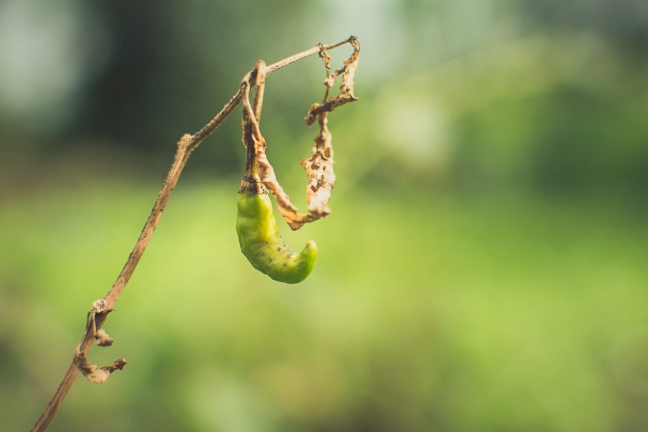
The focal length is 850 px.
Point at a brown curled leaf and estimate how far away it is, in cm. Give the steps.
Pixel: (319, 148)
Opposite edges: (289, 226), (321, 46)
Apparent size = √((321 - 289)² + (226 - 46)²) = 183 px
Actual size ≈ 4.6 cm
Distance from the camera = focal length · actual size / apparent size = 850 · 4.6 / 183 = 21.4 cm
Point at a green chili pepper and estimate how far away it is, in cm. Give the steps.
Pixel: (269, 238)
Opposite edges: (239, 190), (297, 281)
Apparent size = √((297 - 239)² + (281 - 190)²) = 108 px
Actual size ≈ 2.6 cm
Distance from the camera = focal length · actual size / apparent size = 850 · 2.6 / 108 = 20.5 cm
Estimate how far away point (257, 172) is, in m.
0.205
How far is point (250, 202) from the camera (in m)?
0.205
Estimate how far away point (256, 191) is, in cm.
20.5
